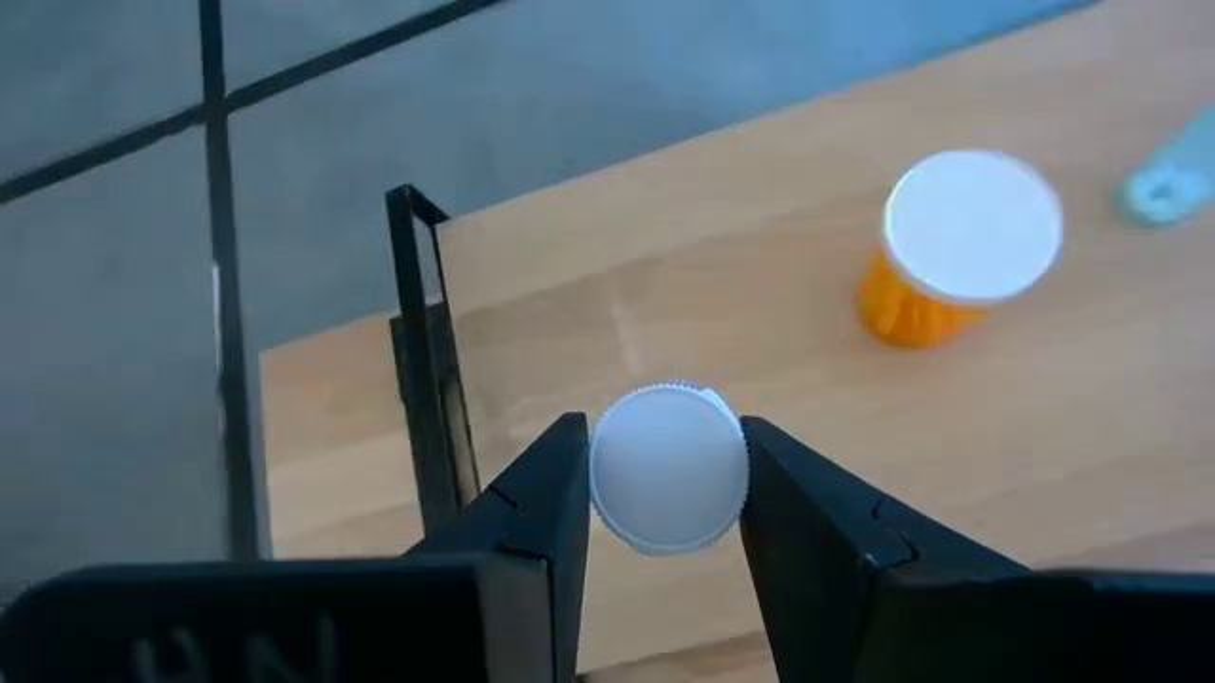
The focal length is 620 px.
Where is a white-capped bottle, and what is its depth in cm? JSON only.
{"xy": [667, 467], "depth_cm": 9.6}
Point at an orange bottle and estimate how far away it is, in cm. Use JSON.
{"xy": [957, 247], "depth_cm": 17.1}
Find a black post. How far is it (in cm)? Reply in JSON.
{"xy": [428, 342], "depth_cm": 23.5}
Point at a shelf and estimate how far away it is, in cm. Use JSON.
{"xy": [762, 380], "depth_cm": 23.7}
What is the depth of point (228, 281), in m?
1.536
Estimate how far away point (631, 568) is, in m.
0.228
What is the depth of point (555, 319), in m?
0.262
